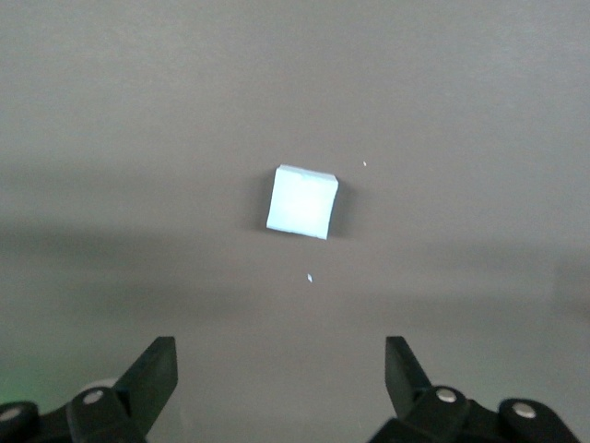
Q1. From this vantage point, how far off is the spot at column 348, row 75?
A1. approx. 372 mm

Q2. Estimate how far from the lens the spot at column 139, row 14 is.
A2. approx. 362 mm

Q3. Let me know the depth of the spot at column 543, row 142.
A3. approx. 382 mm

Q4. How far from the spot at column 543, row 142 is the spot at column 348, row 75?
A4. approx. 224 mm

